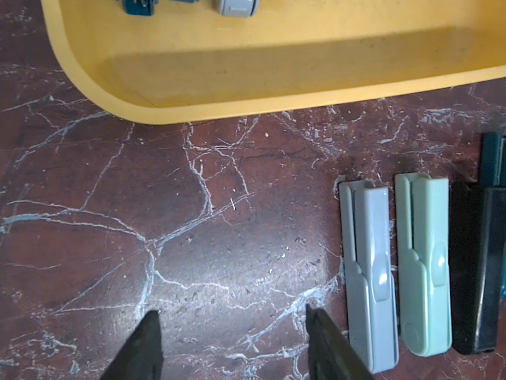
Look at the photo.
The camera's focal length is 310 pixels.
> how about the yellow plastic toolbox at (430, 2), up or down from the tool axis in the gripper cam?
up
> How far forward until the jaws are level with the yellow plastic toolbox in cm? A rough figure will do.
25
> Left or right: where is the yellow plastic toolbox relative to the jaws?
right
